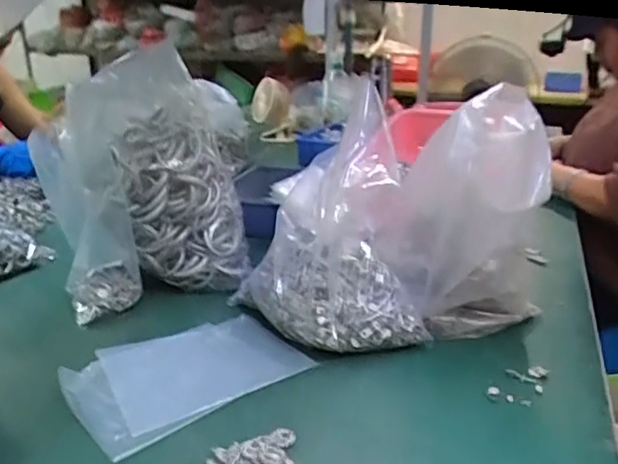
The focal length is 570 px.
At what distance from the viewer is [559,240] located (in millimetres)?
818

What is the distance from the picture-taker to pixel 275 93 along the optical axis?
5.645 feet

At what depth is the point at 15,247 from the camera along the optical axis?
85.6cm

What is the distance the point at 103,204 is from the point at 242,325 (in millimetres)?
233

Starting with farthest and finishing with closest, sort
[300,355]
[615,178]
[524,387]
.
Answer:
[615,178], [300,355], [524,387]

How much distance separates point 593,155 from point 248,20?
186.2 centimetres

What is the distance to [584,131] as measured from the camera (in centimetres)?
104.9

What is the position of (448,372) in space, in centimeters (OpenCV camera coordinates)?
(14.7, 14.9, 60.0)

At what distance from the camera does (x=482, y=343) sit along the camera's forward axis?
655mm

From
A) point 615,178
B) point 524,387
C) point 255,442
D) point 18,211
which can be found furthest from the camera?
point 18,211

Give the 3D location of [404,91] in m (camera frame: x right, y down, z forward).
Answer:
(0.348, -0.512, 2.076)

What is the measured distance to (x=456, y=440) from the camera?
50.7cm

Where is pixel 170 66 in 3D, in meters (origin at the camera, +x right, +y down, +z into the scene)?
(-0.181, -0.218, 0.747)

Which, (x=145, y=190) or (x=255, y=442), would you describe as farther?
(x=145, y=190)

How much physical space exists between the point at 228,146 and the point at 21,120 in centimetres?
55.3

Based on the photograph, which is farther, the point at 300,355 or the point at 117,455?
the point at 300,355

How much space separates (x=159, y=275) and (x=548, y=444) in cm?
51.3

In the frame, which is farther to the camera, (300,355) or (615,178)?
(615,178)

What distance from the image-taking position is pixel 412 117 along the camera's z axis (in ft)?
3.190

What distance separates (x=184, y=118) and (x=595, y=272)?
2.613 ft

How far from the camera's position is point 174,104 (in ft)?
2.467

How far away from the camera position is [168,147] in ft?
2.501

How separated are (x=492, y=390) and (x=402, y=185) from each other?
0.223 meters
